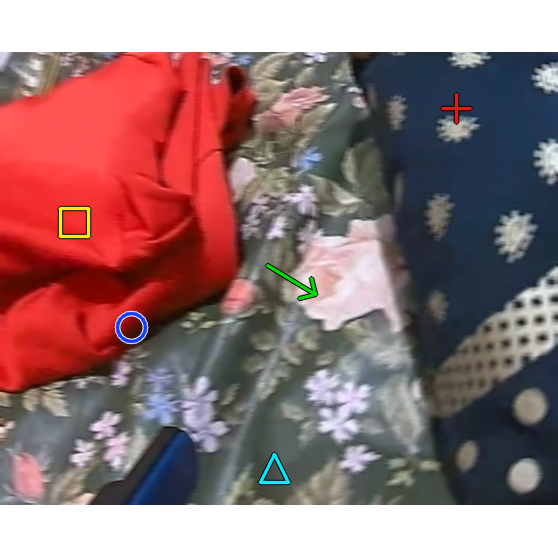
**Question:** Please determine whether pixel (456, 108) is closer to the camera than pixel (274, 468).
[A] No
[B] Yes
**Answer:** B

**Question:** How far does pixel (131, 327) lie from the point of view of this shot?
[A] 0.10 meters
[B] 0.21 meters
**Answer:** B

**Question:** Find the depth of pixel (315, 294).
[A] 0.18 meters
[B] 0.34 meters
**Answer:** A

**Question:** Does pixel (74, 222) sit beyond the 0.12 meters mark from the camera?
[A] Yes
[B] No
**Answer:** A

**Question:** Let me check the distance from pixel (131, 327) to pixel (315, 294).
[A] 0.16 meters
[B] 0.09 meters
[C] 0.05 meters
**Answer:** B

